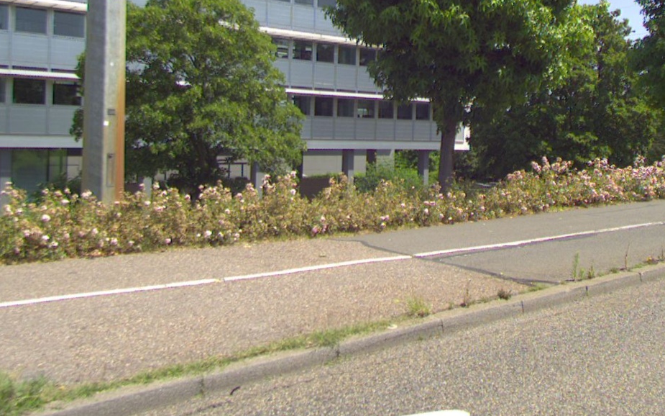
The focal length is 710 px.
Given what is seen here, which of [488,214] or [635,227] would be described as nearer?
[635,227]

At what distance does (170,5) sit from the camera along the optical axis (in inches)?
935

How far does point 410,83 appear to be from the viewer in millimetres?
12136

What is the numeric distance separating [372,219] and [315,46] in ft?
121

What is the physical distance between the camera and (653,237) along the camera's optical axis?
9.25 metres

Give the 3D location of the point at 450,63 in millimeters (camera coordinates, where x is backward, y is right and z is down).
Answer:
(-12626, 2135, -2500)

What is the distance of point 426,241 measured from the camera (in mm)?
8735

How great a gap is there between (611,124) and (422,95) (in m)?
27.8

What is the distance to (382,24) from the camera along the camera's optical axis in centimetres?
1124

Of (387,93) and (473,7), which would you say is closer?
(473,7)

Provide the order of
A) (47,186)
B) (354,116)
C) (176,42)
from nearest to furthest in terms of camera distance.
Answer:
(47,186) < (176,42) < (354,116)

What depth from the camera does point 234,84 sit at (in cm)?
2672

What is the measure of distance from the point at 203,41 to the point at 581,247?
17.4 m

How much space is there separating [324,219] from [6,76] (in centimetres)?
3046

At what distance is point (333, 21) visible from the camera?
1368cm

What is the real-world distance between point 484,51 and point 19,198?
8.96 m

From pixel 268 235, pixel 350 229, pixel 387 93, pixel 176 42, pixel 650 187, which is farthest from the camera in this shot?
pixel 176 42

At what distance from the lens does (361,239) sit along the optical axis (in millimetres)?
8821

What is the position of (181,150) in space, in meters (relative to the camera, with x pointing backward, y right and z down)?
(-25.25, -5.27, -1.98)

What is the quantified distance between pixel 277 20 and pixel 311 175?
19.1m

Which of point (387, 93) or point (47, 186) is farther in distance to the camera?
point (387, 93)

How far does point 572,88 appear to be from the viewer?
3936 centimetres

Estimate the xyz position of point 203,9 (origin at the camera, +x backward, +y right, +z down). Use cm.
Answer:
(-2331, -425, -631)
